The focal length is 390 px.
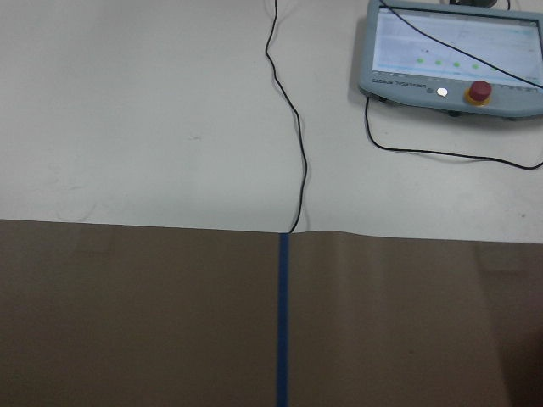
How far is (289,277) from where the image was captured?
0.391 metres

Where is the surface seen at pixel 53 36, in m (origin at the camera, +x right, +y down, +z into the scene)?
(-0.382, -0.296, 0.688)

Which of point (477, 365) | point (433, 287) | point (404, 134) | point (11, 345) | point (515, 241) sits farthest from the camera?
point (404, 134)

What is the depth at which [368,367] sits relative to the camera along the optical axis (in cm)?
34.5

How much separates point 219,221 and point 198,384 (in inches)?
7.70

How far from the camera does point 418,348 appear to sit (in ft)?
1.130

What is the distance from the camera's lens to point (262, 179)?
1.681 feet

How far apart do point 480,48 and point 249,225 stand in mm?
419

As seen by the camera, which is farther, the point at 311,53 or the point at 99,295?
the point at 311,53

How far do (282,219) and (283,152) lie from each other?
0.328 ft

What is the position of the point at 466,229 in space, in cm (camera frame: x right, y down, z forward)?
(23.7, 2.9, 48.1)

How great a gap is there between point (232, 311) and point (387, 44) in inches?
17.95

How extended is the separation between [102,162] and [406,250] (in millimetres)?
424

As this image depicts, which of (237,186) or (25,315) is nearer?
(25,315)

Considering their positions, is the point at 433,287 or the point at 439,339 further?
the point at 433,287

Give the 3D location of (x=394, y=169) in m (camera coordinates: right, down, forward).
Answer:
(0.166, -0.050, 0.533)

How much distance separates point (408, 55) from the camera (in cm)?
57.6

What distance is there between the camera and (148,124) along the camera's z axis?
577mm

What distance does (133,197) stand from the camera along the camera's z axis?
0.526 metres

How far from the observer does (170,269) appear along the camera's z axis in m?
0.411

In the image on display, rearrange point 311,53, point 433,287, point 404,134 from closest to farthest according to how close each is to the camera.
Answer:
point 433,287
point 404,134
point 311,53

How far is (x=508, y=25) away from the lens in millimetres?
579

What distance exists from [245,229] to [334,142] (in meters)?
0.176
